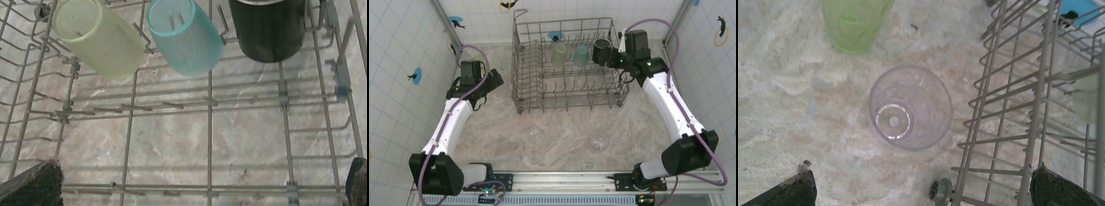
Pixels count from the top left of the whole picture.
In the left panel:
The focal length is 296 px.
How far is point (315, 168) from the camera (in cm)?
33.3
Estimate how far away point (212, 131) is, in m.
0.385
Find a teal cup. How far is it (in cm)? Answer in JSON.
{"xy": [183, 31], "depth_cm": 30.2}
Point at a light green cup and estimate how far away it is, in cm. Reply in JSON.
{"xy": [96, 34], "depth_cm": 31.6}
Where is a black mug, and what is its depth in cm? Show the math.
Pixel: (266, 5)
Opposite edges: (229, 6), (305, 6)
Apparent size = 305 - 229 = 76 px
True size ≈ 7.5 cm
Depth = focal length · true size / apparent size = 296 · 7.5 / 76 = 29.2 cm
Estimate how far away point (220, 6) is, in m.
0.451
